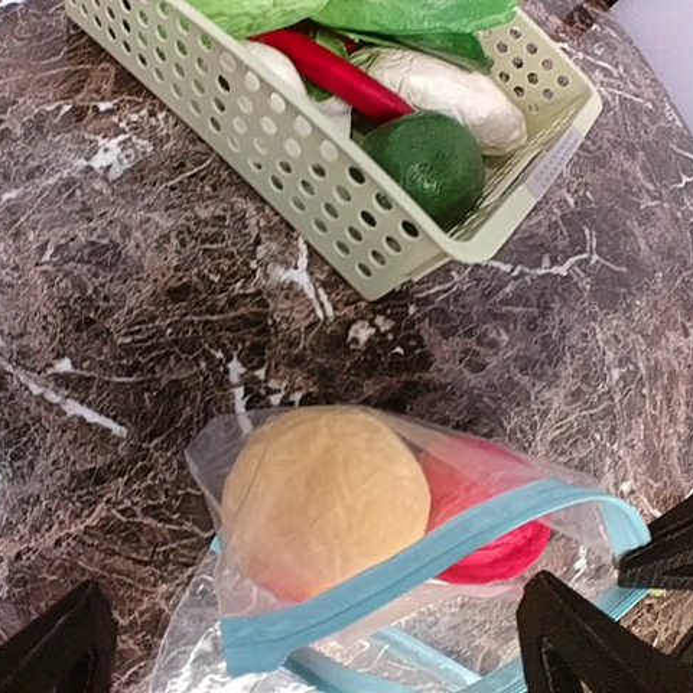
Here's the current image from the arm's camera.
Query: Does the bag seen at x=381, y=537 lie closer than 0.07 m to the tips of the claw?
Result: yes
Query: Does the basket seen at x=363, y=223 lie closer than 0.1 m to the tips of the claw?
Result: no
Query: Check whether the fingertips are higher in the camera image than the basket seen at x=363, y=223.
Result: no
